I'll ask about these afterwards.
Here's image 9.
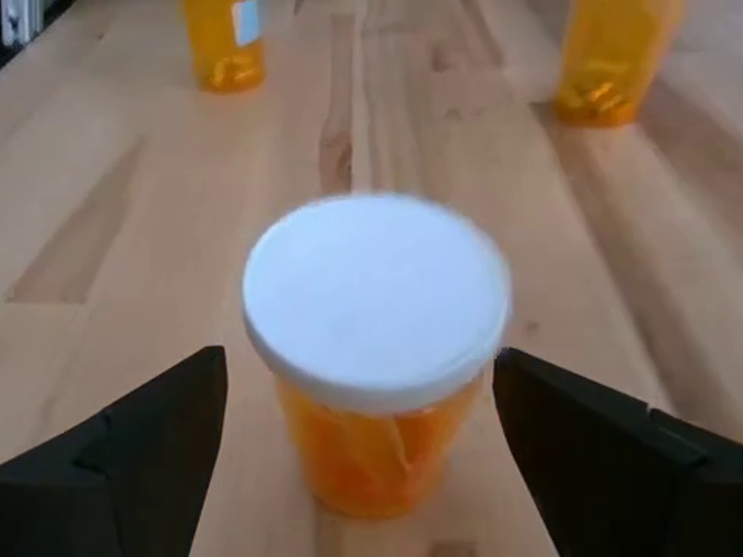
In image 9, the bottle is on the right.
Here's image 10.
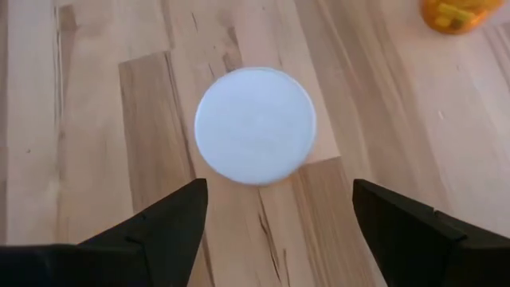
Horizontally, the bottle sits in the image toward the right.
